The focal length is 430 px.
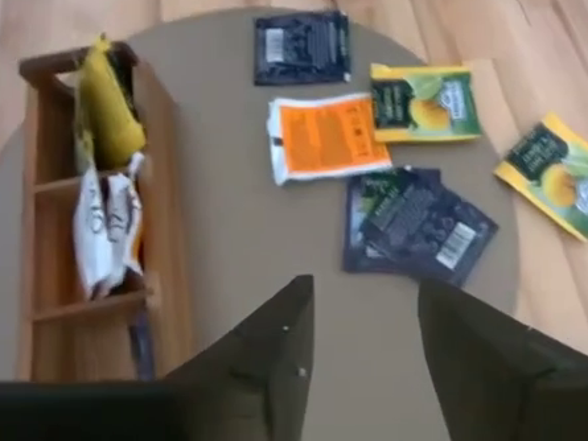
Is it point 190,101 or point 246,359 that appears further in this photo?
point 190,101

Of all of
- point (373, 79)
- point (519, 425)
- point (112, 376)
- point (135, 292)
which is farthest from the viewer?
point (373, 79)

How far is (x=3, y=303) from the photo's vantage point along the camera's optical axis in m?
0.296

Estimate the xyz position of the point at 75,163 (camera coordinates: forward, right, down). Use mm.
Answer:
(312, -152, -40)

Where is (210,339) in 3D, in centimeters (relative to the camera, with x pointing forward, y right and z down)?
(27.1, -5.1, 7.4)

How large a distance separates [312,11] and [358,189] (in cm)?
16.5

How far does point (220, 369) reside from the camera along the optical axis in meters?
0.061

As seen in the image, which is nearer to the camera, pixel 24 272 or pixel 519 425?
pixel 519 425

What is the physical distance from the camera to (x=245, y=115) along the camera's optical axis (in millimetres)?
323

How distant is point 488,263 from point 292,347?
0.760 ft

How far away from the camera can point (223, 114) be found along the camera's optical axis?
12.82 inches

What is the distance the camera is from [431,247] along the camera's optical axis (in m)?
0.265

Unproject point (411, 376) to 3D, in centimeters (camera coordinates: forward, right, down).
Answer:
(24.9, 7.0, 9.3)

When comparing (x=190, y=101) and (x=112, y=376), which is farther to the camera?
(x=190, y=101)

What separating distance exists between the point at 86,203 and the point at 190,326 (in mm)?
93

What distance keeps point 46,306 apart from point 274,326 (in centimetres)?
21.6

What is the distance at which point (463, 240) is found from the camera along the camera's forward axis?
26.4 centimetres

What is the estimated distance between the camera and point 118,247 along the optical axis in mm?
227

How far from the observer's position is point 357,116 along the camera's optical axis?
0.306 metres

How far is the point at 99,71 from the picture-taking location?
260mm

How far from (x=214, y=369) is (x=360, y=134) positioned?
0.850ft

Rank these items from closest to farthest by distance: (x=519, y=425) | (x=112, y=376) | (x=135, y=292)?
(x=519, y=425)
(x=135, y=292)
(x=112, y=376)

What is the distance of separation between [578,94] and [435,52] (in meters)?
0.111
